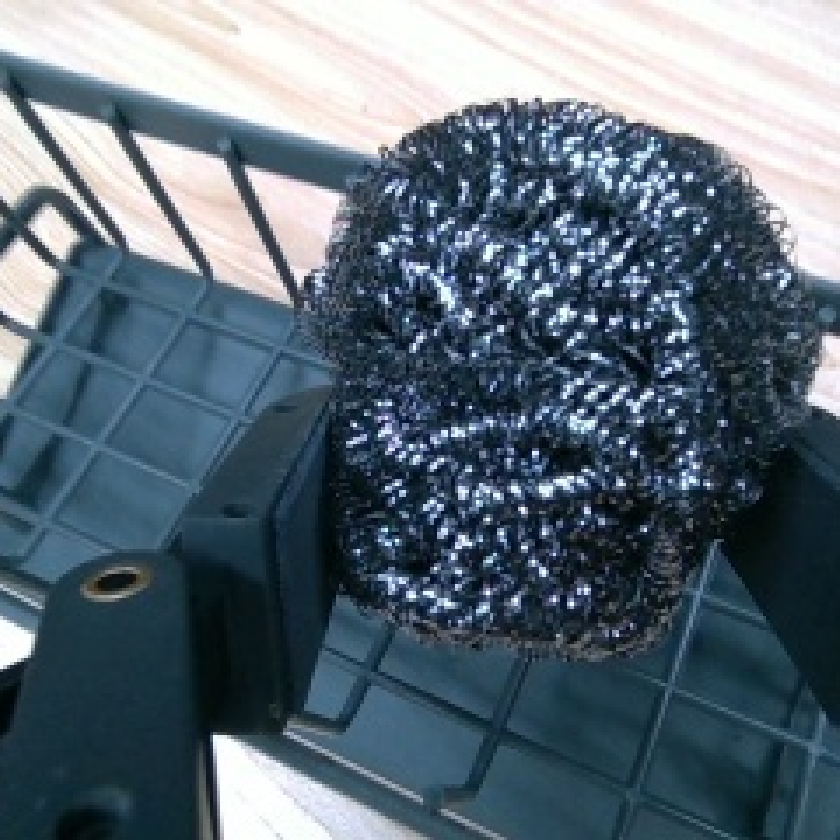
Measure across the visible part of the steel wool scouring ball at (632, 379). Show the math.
True size ≈ 4.9 cm
Edge pixels: (341, 379), (810, 379)
Size in the image = 810 - 341 = 469 px
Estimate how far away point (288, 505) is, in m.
0.073
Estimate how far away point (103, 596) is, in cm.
6.3
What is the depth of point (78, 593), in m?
0.064
